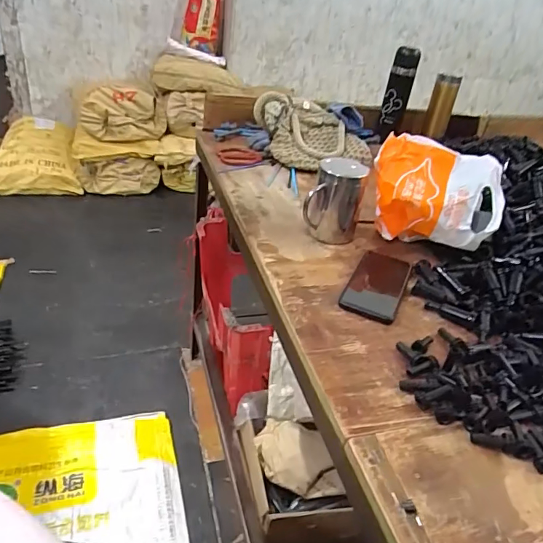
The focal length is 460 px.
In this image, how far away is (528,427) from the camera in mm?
468

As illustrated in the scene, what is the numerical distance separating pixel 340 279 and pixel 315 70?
2.11 metres

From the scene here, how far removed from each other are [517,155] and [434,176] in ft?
1.44

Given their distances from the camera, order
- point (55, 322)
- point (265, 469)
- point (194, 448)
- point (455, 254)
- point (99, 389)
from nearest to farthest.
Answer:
point (455, 254)
point (265, 469)
point (194, 448)
point (99, 389)
point (55, 322)

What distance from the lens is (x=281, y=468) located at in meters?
0.94

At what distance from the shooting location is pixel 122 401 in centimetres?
131.4

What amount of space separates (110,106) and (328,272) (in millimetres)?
1773

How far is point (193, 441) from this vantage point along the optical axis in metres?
1.24

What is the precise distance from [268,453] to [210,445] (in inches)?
13.29

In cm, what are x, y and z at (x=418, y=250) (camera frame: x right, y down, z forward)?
(24.3, -3.5, 75.4)

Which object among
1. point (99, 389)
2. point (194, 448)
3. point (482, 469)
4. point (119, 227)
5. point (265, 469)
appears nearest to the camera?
point (482, 469)

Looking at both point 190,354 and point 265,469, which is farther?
point 190,354

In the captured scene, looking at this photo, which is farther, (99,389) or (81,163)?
(81,163)

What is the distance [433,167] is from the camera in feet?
2.33

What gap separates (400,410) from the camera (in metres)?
0.47

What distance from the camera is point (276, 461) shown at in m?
0.94

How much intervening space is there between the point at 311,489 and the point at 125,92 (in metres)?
1.82

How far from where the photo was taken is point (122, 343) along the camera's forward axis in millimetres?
1478

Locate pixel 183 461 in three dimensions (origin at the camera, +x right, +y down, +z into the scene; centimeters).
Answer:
(-22.5, 48.9, 117.8)

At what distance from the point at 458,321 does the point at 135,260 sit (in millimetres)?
1458

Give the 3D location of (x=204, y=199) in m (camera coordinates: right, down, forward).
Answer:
(-0.166, -0.178, 1.128)

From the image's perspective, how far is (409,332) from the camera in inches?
22.74

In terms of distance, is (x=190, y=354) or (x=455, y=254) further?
(x=190, y=354)
